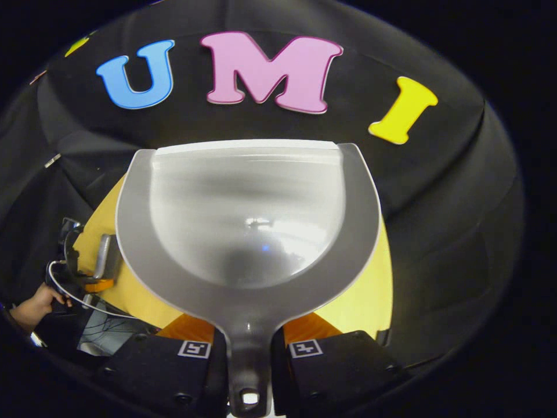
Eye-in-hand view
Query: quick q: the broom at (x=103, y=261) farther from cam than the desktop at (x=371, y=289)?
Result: Nope
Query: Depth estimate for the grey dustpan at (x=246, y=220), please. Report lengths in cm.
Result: 15cm
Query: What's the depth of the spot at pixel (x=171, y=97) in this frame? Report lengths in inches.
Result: 14in
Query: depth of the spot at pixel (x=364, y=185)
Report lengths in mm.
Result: 144mm
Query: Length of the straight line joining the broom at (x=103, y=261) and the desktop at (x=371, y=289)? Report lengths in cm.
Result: 70cm
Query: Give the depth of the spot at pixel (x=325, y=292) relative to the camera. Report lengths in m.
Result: 0.10m
